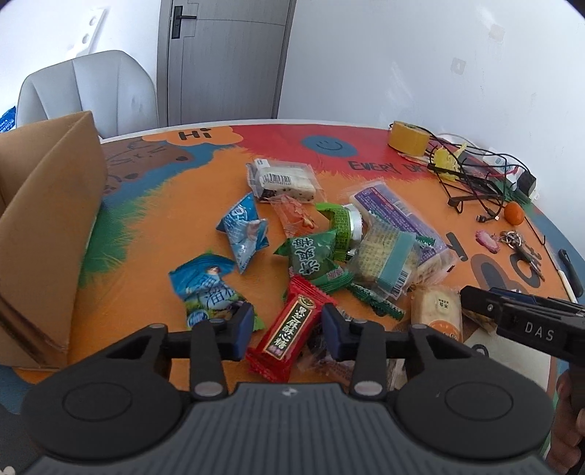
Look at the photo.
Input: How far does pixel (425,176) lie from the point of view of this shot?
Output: around 418 millimetres
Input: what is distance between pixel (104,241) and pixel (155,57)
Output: around 1705 millimetres
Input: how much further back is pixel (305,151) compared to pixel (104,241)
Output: around 192 millimetres
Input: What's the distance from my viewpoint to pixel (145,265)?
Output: around 195 millimetres
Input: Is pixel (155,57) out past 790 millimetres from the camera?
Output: yep
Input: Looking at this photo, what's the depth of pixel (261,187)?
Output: around 258 millimetres
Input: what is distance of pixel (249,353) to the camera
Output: around 146 millimetres
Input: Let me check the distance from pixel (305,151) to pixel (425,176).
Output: around 213 millimetres
